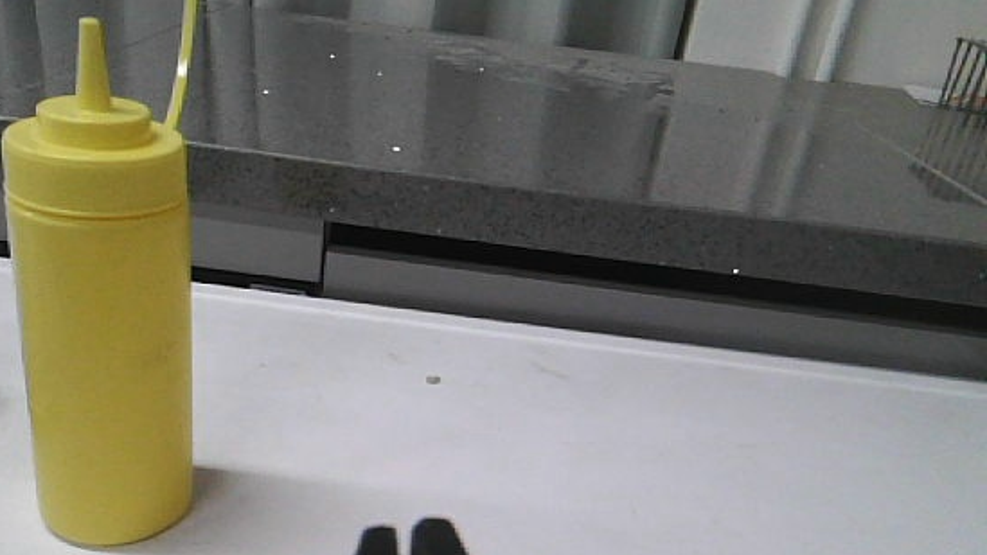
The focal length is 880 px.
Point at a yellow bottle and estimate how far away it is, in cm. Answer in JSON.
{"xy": [94, 173], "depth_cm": 29.1}
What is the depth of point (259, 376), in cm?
49.5
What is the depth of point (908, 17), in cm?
104.1
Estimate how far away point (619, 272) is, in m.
0.60
